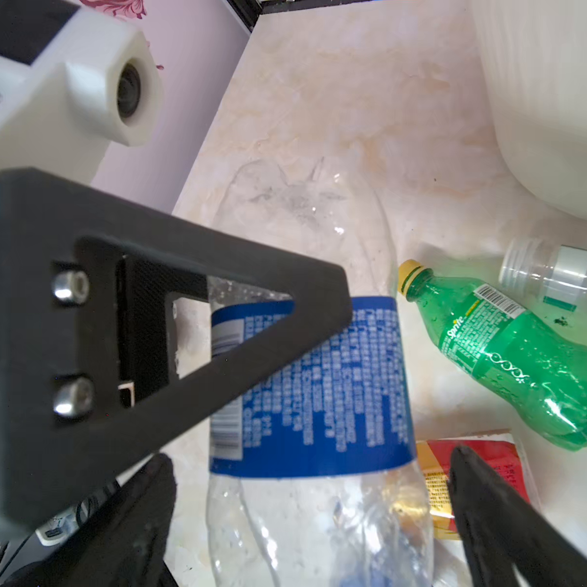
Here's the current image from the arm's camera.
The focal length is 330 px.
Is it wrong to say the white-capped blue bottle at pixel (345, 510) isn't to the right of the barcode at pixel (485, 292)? no
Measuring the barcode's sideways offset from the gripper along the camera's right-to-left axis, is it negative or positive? negative
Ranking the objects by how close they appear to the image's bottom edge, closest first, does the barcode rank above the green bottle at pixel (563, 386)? no
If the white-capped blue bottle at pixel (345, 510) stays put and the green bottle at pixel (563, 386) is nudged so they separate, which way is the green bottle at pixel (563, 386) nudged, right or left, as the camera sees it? right
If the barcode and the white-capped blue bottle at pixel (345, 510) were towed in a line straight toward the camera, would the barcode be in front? no
